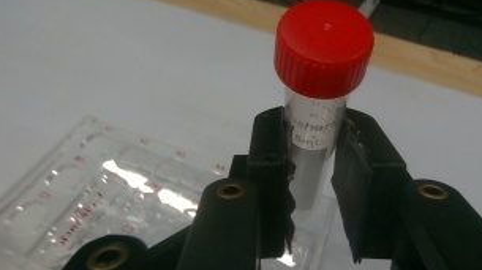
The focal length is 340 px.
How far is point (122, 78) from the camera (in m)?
0.34
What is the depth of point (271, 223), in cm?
7.7
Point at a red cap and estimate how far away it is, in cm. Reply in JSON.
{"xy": [326, 30], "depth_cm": 5.9}
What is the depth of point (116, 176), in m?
0.18
